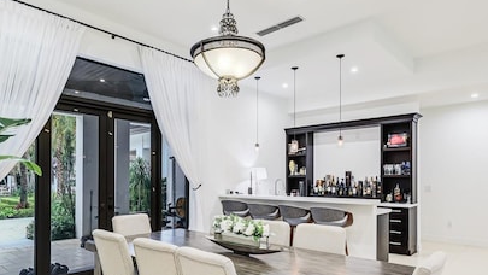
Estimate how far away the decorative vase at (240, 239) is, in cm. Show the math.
Edges: (220, 235), (259, 242)
True size ≈ 31.4 cm
Apparent size = √((259 - 220)² + (242 - 235)²) = 40 px
Focal length ≈ 330 px
Distance from the camera = focal length × true size / apparent size = 330 × 31.4 / 40 = 259.1 cm
